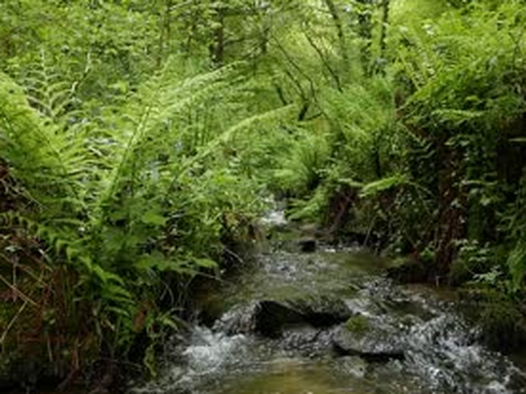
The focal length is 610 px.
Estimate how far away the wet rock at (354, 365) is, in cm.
423.0
